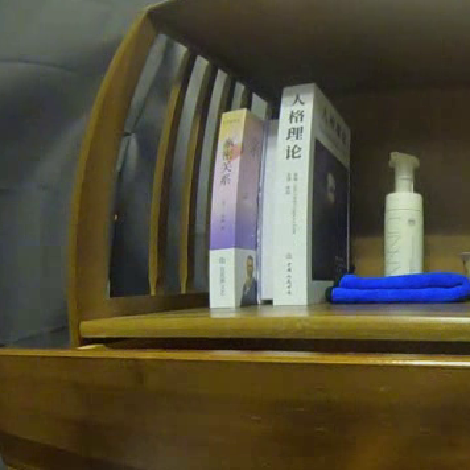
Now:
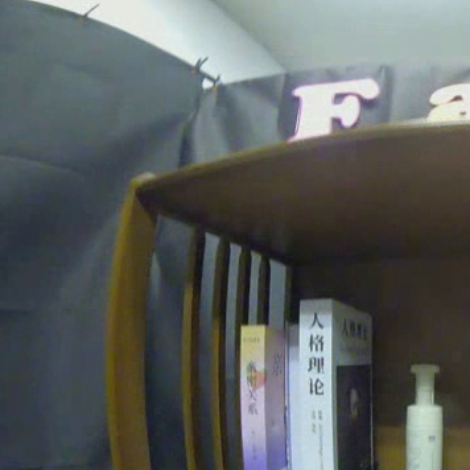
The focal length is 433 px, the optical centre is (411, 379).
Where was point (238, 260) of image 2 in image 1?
[223, 82]
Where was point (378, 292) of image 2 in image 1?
[358, 117]
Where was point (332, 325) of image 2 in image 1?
[312, 103]
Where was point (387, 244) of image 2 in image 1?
[367, 71]
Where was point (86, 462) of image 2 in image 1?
[53, 335]
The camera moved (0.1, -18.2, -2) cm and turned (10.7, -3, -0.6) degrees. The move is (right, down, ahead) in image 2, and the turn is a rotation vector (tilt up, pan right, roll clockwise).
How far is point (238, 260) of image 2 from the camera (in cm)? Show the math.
Same point in image 1: (223, 82)
Lens distortion: too large to triangulate
Depth by eye ≈ 48.7 cm
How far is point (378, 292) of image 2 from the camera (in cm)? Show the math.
Same point in image 1: (358, 117)
Lens distortion: too large to triangulate
Depth by eye ≈ 61.3 cm
